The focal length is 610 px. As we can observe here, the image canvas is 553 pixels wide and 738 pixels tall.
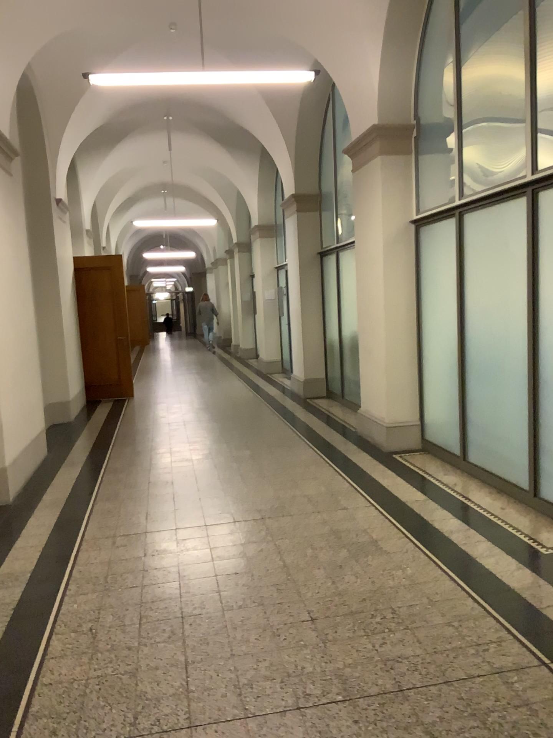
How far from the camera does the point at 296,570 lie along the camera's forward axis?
11.2 feet

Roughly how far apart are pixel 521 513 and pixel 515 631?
1454 mm

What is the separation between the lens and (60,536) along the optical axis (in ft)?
13.2

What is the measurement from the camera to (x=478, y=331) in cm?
483

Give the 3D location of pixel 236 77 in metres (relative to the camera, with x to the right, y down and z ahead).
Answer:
(-0.27, -1.91, 4.07)

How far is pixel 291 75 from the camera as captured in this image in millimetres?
4184

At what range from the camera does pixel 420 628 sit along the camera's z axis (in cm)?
277

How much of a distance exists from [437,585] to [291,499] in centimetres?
163

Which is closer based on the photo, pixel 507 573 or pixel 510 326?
pixel 507 573

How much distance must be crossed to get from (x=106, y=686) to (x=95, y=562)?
123cm

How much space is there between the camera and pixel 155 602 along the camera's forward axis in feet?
10.2

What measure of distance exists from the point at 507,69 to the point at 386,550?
3186 mm

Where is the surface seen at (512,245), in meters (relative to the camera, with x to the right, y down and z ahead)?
(1.63, -0.85, 4.27)

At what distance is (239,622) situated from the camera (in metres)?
2.89

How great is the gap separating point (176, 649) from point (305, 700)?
673mm

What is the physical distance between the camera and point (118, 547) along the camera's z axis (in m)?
3.81

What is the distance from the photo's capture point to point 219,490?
15.9 ft

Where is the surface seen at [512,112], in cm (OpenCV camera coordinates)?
(154, -167, 403)

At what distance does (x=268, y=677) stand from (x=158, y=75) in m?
3.56
